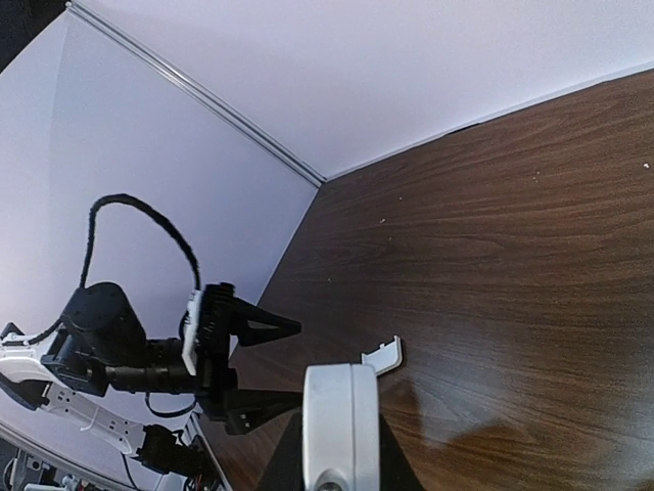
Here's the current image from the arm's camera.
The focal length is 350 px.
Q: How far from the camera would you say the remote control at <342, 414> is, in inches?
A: approximately 2.8 inches
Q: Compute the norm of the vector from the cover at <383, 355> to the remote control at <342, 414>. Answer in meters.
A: approximately 0.342 meters
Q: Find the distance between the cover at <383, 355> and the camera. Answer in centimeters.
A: approximately 39.5 centimeters
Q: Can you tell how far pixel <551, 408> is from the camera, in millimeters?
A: approximately 215 millimeters
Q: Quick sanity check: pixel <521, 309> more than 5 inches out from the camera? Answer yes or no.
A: yes
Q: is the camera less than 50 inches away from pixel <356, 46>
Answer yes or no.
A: yes
